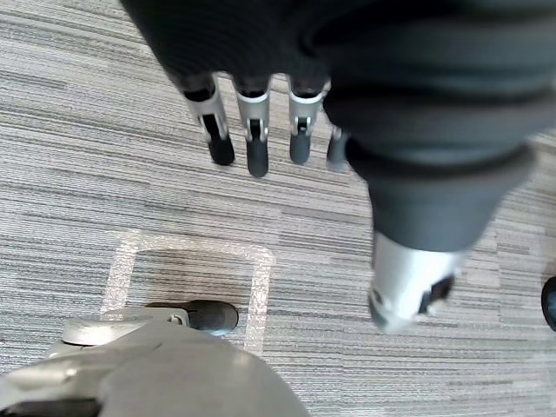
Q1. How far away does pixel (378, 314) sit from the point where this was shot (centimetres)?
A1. The camera is 10.9 cm from pixel (378, 314).

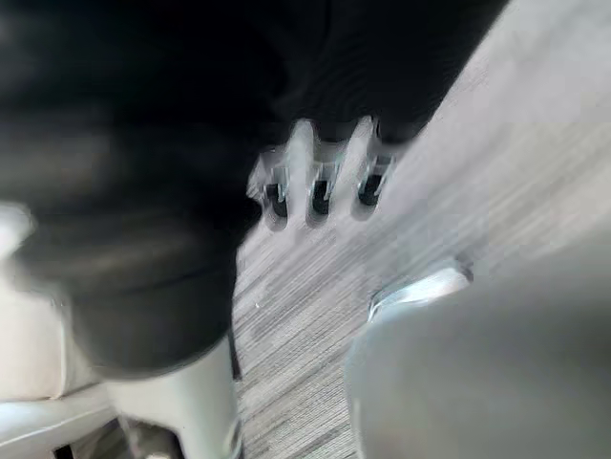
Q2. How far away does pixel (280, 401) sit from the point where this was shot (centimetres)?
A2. The camera is 63.6 cm from pixel (280, 401).

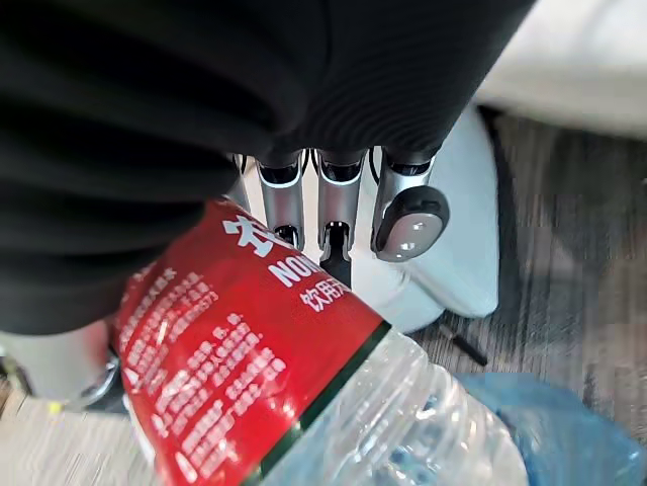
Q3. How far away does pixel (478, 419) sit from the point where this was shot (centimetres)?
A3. The camera is 8.3 cm from pixel (478, 419).

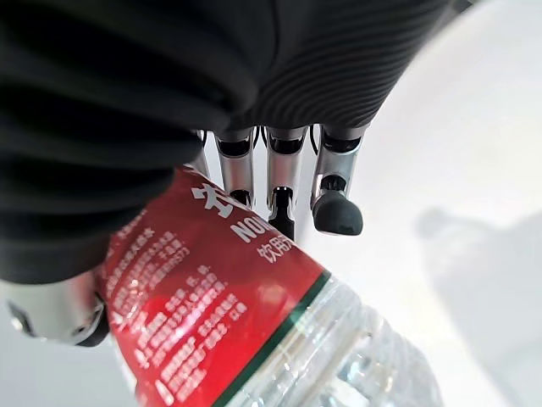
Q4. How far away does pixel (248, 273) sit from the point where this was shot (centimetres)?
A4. The camera is 8.0 cm from pixel (248, 273).

